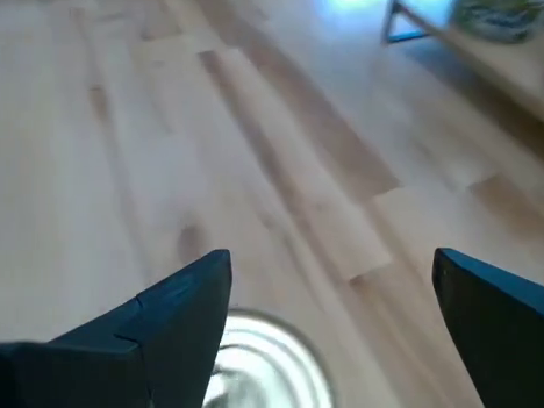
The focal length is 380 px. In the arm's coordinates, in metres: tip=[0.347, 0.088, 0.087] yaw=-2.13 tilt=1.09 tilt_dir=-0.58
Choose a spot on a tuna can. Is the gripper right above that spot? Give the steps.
Tuna can: pixel (496, 14)
Going straight down, the gripper lands at: (312, 375)
Error right in the image ≈ 0.157 m
Error up in the image ≈ 0.275 m
Image right, in the arm's axes = (cos(yaw), sin(yaw)) = (cos(-2.13), sin(-2.13)) = (-0.531, -0.848)
Image up, in the arm's axes = (-sin(yaw), cos(yaw)) = (0.848, -0.531)
Move = error right × image right + error up × image up = 0.157 × (-0.531, -0.848) + 0.275 × (0.848, -0.531) = (0.150, -0.279) m
New position = tip + move = (0.347, 0.088) + (0.150, -0.279) = (0.497, -0.191) m
Length of the move = √(0.150² + (-0.279)²) = 0.317 m
Lined up (within 0.02 m)? 0.317 ≥ 0.02, so no
